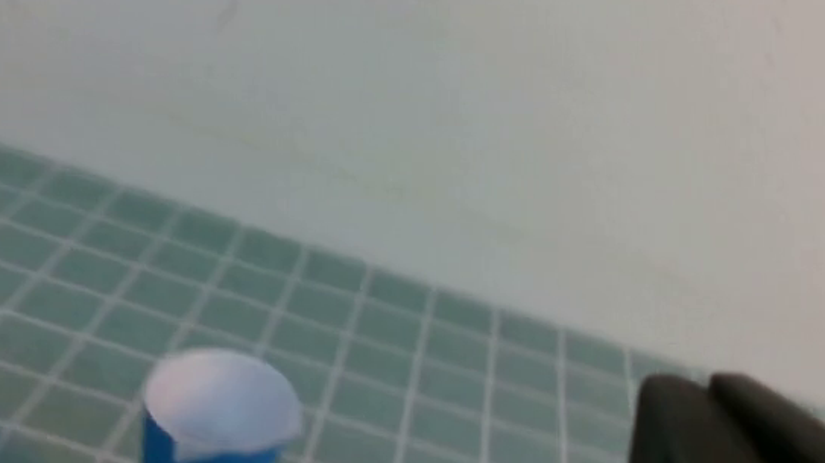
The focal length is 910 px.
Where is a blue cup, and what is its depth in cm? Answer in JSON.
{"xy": [222, 413], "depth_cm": 33.2}
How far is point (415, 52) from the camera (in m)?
0.51
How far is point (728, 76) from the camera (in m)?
0.48
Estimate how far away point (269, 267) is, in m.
0.54
